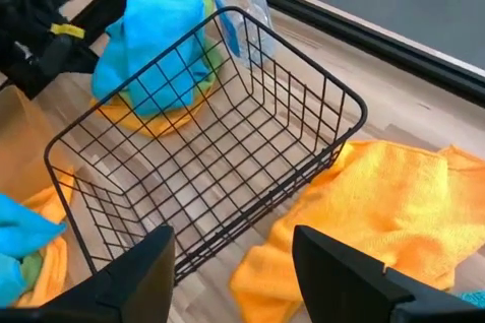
the turquoise towel at pixel (157, 21) left/right of gripper = left
Camera frame vertical offset sign from the tool axis for the turquoise towel at pixel (157, 21) = up
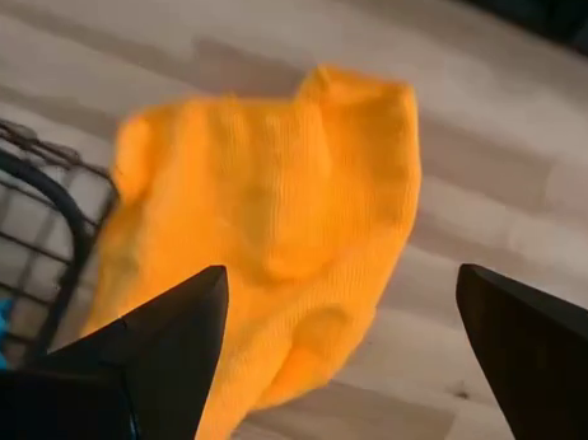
the orange towel at pixel (269, 185) left/right of gripper = left
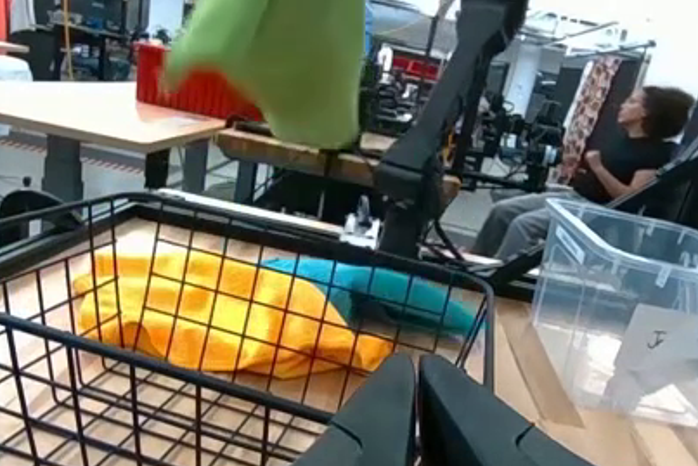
the orange towel at pixel (279, 333) left/right of gripper = left
